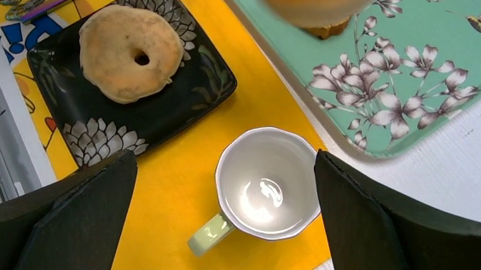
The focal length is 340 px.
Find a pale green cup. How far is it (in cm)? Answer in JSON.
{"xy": [266, 188], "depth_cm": 34.2}
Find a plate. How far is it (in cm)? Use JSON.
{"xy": [97, 127], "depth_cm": 37.5}
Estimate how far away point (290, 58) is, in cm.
40.6
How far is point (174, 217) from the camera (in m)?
0.35
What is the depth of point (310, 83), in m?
0.39
